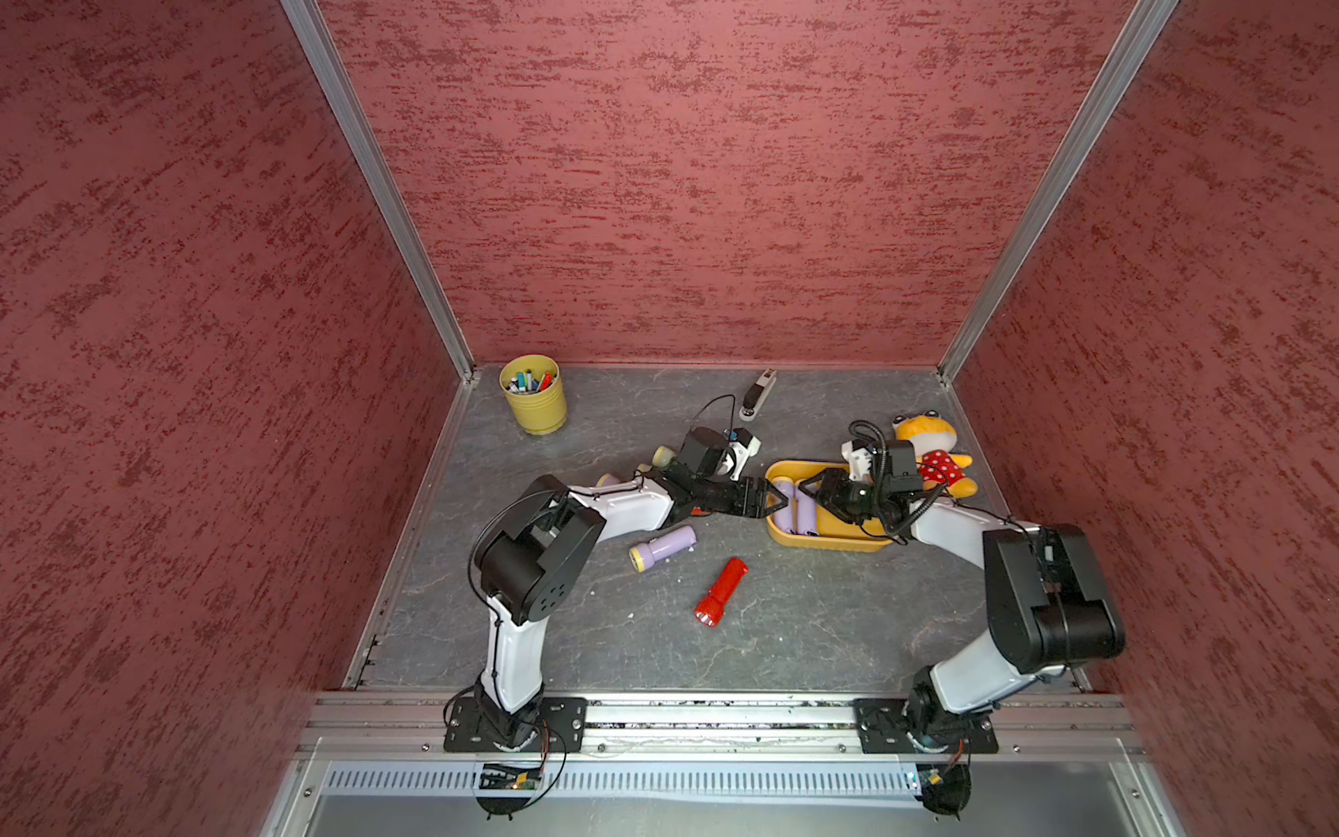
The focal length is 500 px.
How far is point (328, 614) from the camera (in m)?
0.797
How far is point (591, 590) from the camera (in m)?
0.890
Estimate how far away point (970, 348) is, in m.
1.188
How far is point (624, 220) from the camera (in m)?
0.962
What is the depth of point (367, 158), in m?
0.858
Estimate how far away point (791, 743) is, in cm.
74.5
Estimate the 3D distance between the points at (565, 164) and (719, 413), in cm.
58.3
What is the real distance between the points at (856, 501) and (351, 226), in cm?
95.8
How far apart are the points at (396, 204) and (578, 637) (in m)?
0.838
